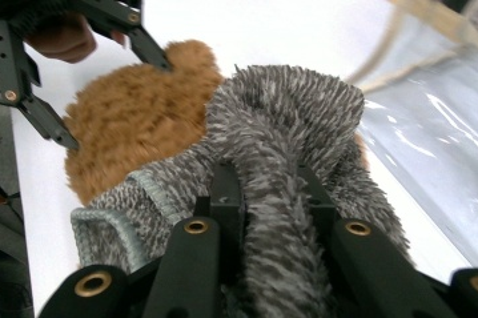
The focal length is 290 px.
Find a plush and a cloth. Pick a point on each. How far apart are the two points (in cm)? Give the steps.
Plush: at (135, 119), depth ~ 17.0 cm
Cloth: at (284, 109), depth ~ 10.5 cm
Difference in the image plane ~ 7.6 cm
Depth difference = 17.0 - 10.5 = 6.5 cm
Straight-line distance = sqrt(difference in the image plane**2 + depth difference**2) = sqrt(7.6**2 + 6.5**2) = 10.0 cm
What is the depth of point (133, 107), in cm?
17.3
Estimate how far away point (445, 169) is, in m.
0.25
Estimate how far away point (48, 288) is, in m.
0.22
